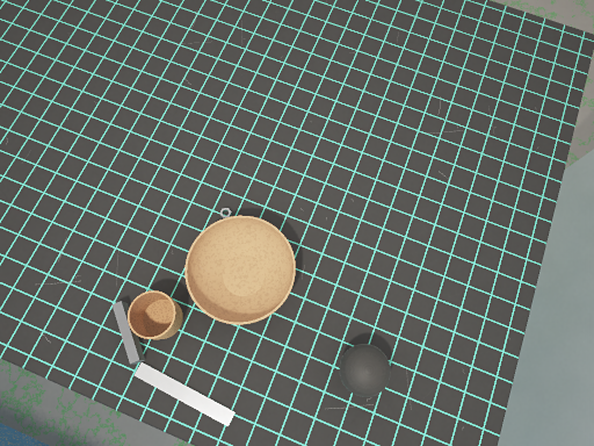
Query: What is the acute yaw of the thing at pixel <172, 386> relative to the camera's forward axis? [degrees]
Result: 67°
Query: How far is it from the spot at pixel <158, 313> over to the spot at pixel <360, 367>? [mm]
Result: 246 millimeters
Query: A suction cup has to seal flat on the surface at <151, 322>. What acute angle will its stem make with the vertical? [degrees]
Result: 1°
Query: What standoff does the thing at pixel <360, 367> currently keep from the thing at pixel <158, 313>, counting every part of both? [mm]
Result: 189 millimeters
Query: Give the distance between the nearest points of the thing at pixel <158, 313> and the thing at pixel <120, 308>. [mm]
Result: 8 millimeters
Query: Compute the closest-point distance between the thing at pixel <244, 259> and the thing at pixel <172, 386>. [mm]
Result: 86 millimeters
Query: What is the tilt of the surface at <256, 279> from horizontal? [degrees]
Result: 1°
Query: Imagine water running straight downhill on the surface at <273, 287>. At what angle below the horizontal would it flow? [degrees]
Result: 35°
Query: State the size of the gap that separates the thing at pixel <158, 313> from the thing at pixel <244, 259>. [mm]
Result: 20 millimeters
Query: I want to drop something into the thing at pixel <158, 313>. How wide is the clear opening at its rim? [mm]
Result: 49 millimeters
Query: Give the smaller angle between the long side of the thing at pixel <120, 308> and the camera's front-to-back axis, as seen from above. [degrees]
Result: 26°
